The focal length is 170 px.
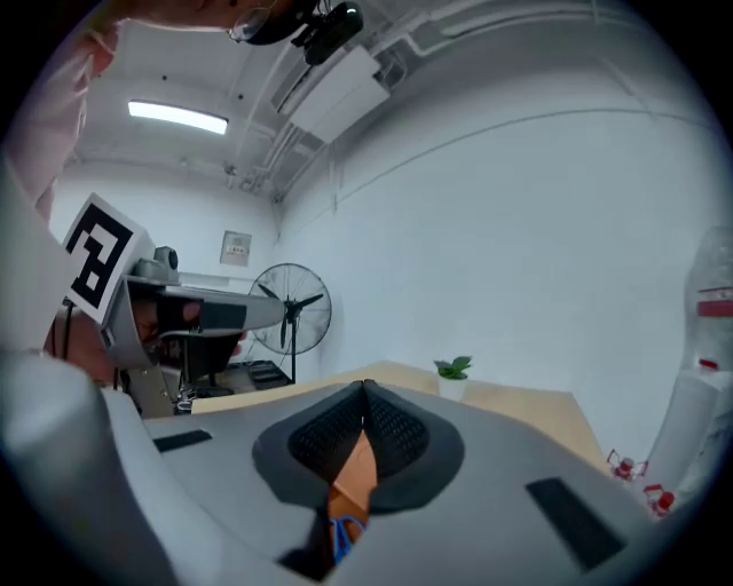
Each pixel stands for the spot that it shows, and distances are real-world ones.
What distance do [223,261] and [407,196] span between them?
102.57 inches

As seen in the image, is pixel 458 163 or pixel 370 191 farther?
pixel 370 191

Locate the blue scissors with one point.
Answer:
(343, 531)

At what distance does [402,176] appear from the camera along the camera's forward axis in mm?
1050

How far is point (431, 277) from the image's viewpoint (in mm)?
882

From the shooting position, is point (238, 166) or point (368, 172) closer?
point (368, 172)

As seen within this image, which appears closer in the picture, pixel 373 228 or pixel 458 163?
pixel 458 163

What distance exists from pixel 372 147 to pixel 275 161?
145.7 centimetres

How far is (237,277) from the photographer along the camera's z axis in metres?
2.258

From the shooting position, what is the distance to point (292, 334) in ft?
4.510

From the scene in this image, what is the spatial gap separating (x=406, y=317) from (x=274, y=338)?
1074 mm

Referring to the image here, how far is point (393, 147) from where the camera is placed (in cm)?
112.6

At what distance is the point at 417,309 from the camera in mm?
921

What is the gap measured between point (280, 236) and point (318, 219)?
1258 mm

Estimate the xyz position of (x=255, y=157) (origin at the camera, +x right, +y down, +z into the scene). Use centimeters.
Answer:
(-153.9, -191.3, 179.6)

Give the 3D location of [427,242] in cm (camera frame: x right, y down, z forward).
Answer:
(34.1, -28.8, 90.6)

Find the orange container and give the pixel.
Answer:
(355,472)

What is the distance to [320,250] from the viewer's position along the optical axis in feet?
5.487

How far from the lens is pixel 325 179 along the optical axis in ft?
5.841
